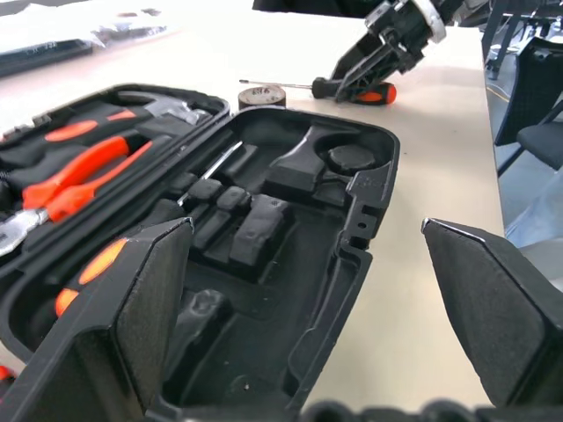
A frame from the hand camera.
farther from camera (the spot at <152, 216> vs the spot at <264, 114>) = the spot at <264, 114>
the spot at <324, 191> distance from lens = 22.8 cm
the spot at <106, 282> distance from viewpoint = 6.5 cm
depth reading for the spot at <234, 217> = 20.9 cm
camera-to-spot at <230, 322> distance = 16.8 cm
depth to the spot at <481, 71> = 44.7 cm
